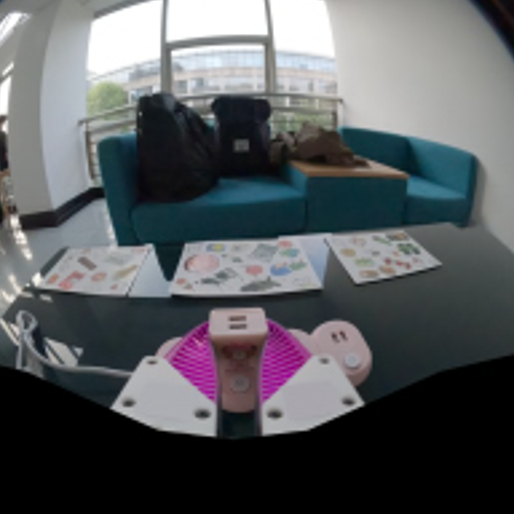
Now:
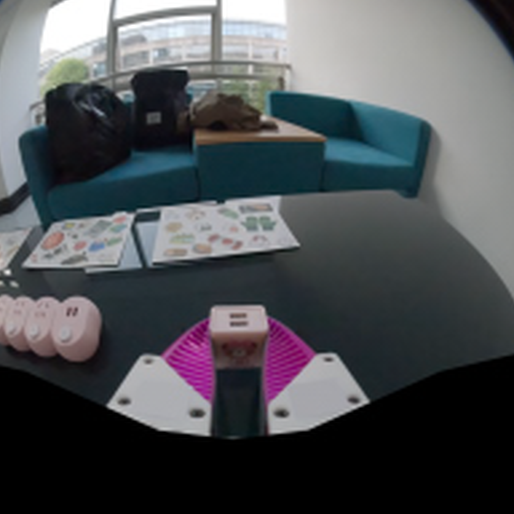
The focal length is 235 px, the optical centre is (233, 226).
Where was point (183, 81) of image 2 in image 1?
[266, 111]
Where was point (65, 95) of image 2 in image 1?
[163, 104]
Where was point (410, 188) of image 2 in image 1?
[462, 219]
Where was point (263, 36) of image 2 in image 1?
[314, 68]
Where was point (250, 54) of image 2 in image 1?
[303, 87]
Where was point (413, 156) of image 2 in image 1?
[465, 189]
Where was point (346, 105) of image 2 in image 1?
[405, 141]
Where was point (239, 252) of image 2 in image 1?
[412, 273]
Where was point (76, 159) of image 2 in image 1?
[172, 178]
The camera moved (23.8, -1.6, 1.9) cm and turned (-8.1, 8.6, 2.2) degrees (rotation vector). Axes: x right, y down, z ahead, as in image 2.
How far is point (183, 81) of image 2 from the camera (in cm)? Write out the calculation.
In image 1: (266, 111)
Lens distortion: too large to triangulate
Depth by eye ≈ 101.0 cm
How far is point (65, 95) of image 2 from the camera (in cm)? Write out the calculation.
In image 1: (163, 104)
Lens distortion: too large to triangulate
Depth by eye ≈ 53.2 cm
